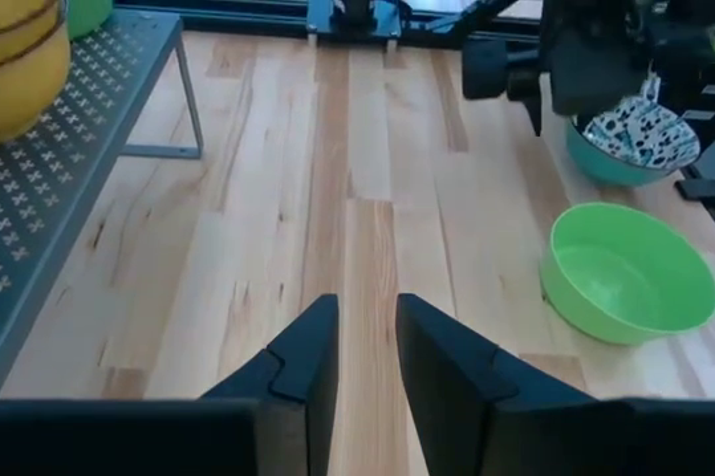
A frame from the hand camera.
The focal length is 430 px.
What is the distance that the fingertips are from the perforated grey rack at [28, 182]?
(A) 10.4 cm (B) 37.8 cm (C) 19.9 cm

C

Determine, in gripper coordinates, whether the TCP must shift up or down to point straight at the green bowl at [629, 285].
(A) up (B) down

B

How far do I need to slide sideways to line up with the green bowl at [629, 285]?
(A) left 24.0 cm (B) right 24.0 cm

B

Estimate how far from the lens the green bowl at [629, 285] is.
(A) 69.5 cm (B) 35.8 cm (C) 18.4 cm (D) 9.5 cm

B

